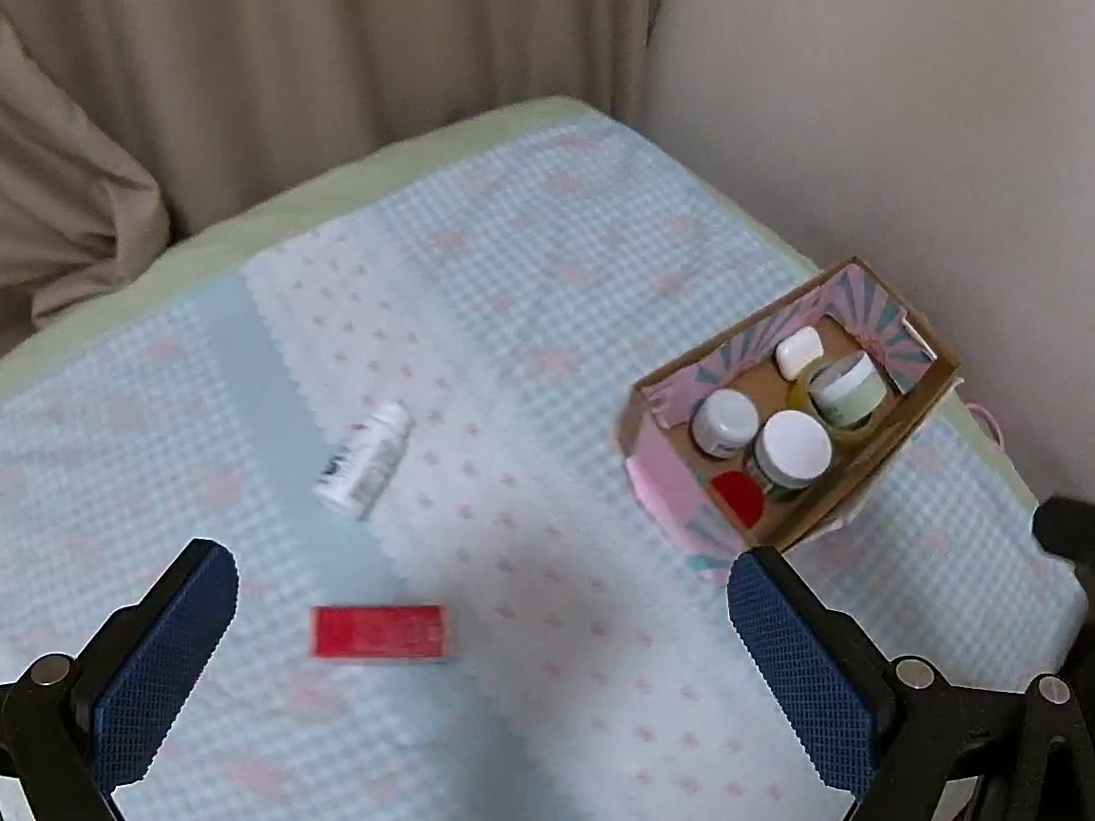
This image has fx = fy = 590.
**To line the white-lidded jar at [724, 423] up horizontally with the bottle at [360, 470] in the image, which way should it not slide, right or left?**
Right

**Reading this photo right to left, which comes first, the white-lidded jar or the bottle at [360, 470]?**
The white-lidded jar

